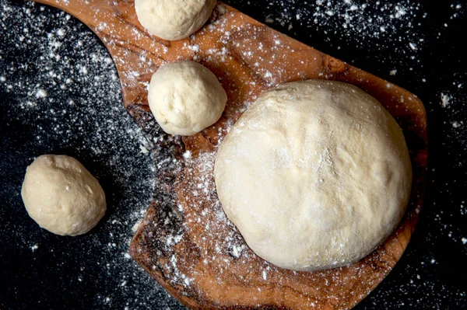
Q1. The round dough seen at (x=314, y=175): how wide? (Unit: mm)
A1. 165

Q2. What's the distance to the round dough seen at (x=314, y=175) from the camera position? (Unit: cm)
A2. 55

